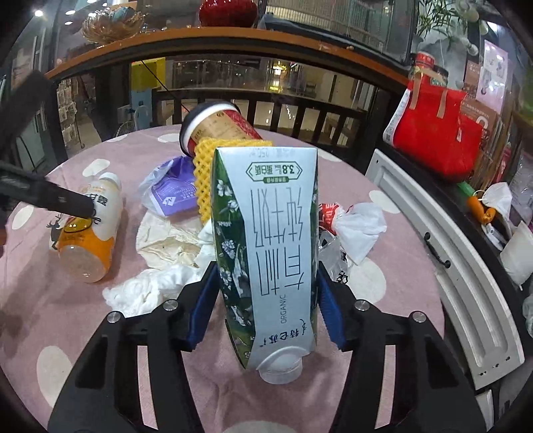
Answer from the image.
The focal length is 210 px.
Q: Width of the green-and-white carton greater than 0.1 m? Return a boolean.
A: False
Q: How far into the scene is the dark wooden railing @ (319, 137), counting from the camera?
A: 1.196 m
